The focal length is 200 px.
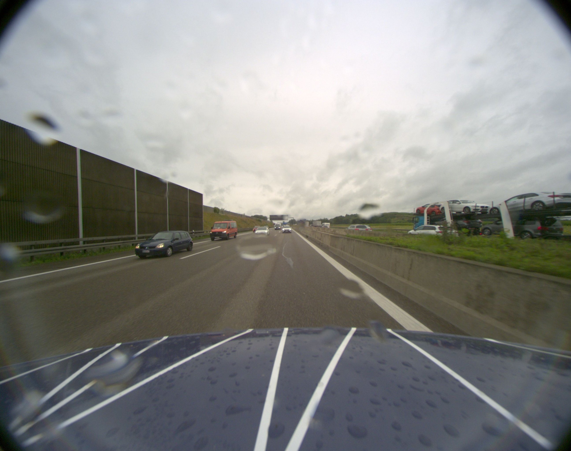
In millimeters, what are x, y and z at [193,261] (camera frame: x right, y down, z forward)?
(-4494, 1654, 9713)

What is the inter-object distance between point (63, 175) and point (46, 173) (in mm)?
914

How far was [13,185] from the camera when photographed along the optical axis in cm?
1033

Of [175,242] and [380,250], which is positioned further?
[175,242]

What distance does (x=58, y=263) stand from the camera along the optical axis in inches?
428

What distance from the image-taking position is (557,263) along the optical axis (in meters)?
3.35

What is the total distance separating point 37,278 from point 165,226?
16570mm

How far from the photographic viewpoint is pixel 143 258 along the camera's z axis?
10.9 m

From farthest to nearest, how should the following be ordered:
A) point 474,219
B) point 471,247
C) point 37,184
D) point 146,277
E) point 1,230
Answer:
point 474,219 > point 37,184 > point 1,230 > point 146,277 > point 471,247

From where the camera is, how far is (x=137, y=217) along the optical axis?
18873 mm

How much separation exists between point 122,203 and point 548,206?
30.8 metres

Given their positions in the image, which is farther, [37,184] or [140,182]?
[140,182]

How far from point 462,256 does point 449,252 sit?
92 centimetres

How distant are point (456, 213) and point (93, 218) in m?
30.5

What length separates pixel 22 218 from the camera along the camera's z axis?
1062 cm

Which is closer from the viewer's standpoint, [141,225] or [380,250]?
[380,250]

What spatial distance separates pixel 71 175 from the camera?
13.1m

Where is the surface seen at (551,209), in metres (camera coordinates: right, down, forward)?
(16.18, -1.12, 12.25)

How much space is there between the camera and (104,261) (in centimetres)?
1078

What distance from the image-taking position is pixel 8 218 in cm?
1010

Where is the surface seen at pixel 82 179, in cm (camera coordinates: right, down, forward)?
(-1403, -333, 1378)

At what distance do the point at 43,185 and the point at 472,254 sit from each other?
19867 millimetres

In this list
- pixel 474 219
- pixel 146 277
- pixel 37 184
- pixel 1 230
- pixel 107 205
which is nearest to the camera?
pixel 146 277
